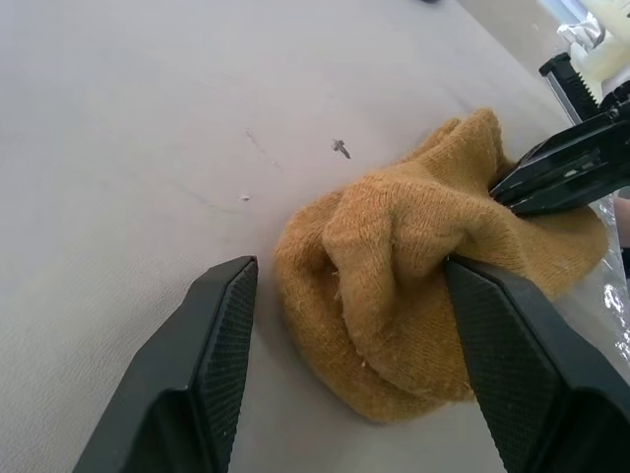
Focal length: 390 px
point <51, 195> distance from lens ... 9.0 cm
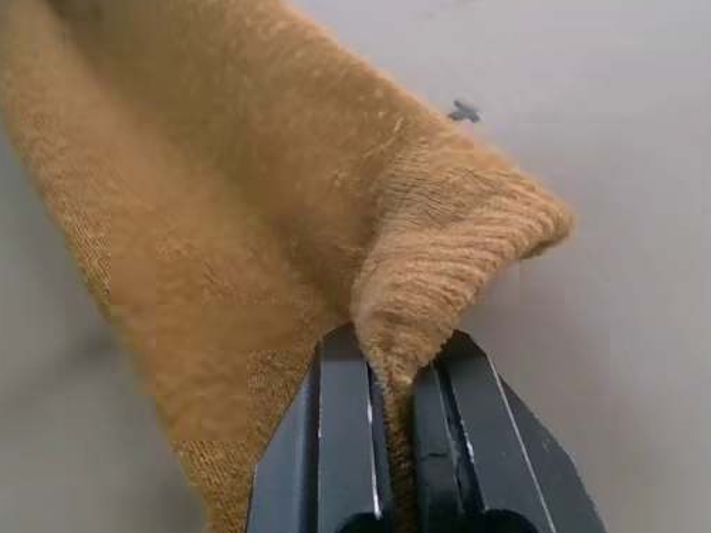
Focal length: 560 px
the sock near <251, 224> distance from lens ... 11.2 cm
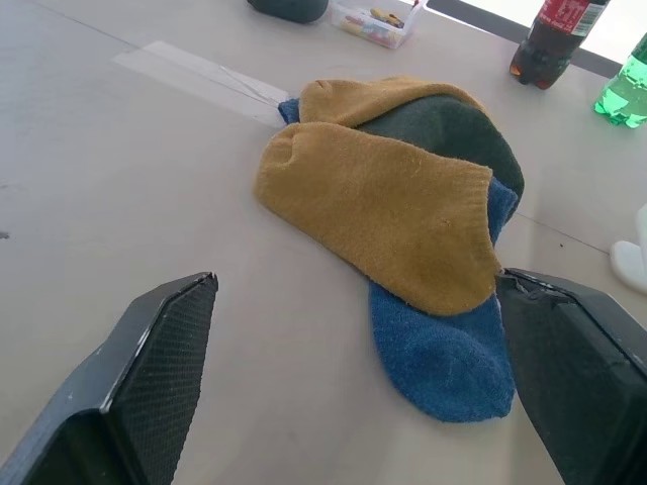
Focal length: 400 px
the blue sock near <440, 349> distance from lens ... 18.8 cm
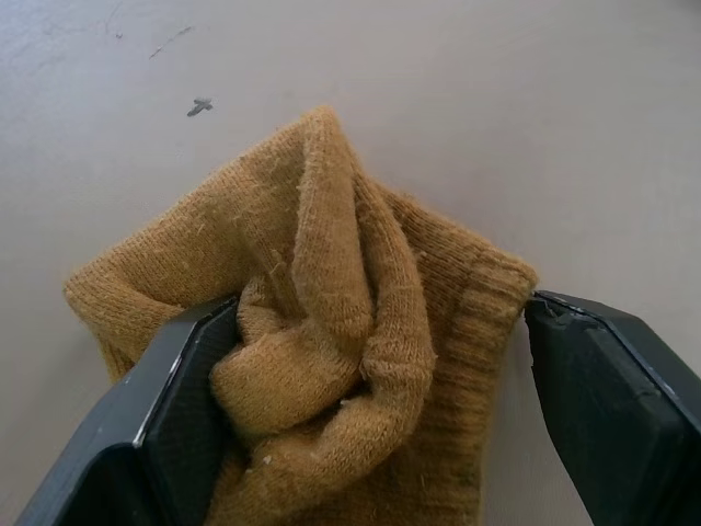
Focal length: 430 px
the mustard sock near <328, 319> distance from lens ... 7.6 cm
